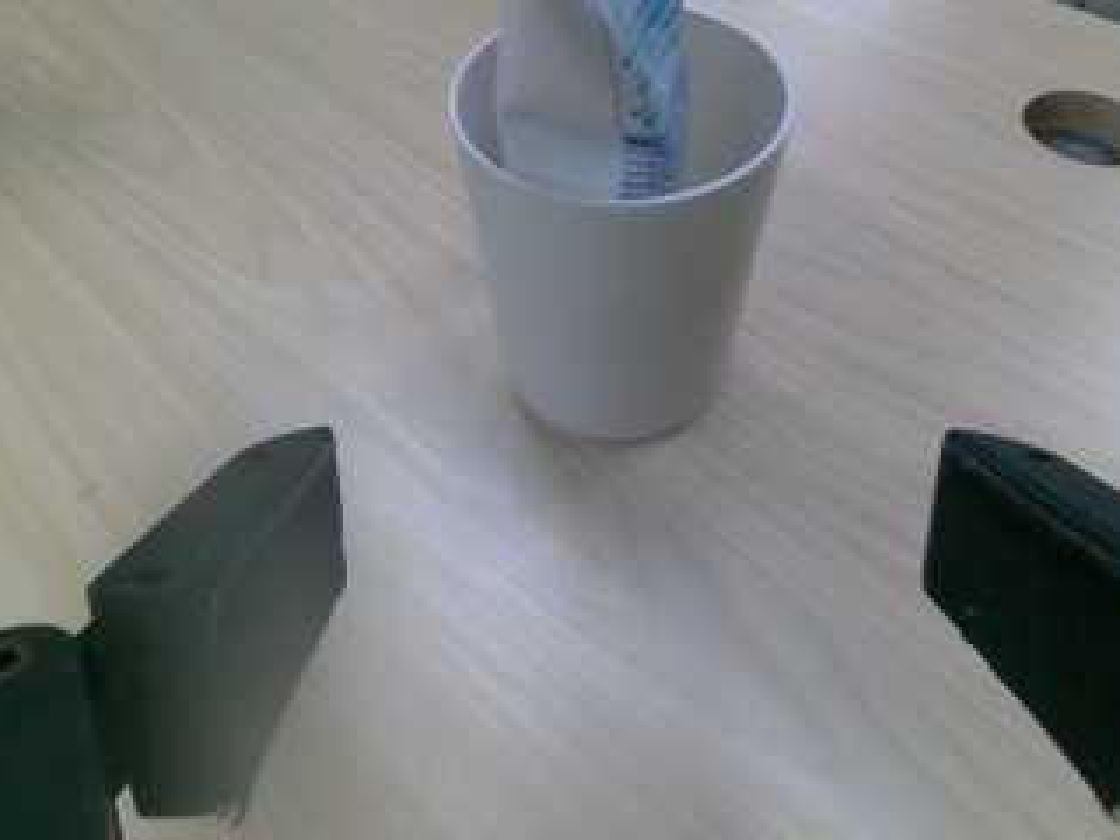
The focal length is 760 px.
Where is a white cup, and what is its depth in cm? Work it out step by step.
Location: (614, 271)
Edge pixels: (479, 248), (764, 213)
Size in pixels = sqrt((764 - 479)^2 + (248 - 213)^2) = 287 px
Real size: about 6.6 cm
Distance from the camera = focal length * real size / size in pixels = 760 * 6.6 / 287 = 17.5 cm
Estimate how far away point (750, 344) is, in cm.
25.0
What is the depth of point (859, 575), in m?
0.204
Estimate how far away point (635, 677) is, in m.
0.191
